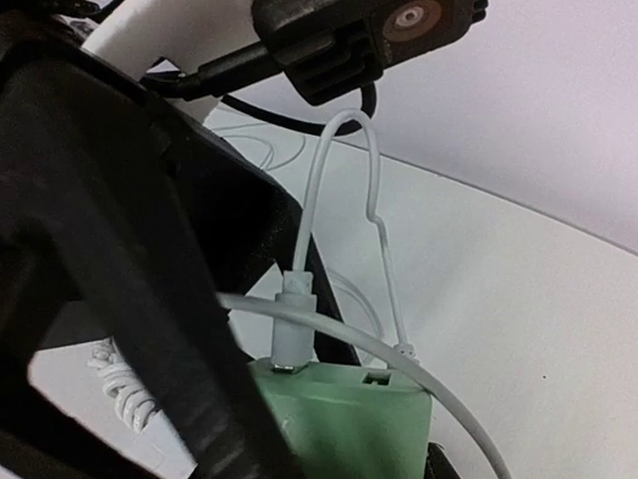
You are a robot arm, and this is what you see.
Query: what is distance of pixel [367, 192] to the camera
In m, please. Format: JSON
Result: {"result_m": 0.429}
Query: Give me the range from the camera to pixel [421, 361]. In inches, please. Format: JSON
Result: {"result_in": 10.7}
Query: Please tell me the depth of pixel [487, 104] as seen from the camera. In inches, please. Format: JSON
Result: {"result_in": 15.2}
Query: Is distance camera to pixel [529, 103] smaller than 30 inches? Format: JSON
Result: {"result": true}
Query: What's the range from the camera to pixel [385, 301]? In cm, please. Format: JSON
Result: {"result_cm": 31.6}
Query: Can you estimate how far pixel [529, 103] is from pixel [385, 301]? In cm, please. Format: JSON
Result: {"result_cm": 23.8}
